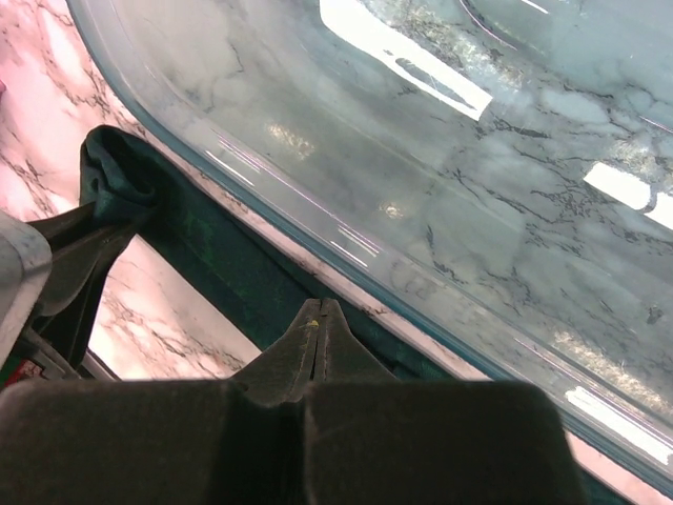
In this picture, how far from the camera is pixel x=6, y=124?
around 0.286 metres
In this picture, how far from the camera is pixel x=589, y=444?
around 0.182 metres
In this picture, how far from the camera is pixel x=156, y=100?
around 0.226 metres
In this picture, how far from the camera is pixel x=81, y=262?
around 0.170 metres
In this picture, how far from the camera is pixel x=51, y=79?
around 0.256 metres
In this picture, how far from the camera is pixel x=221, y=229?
around 0.226 metres
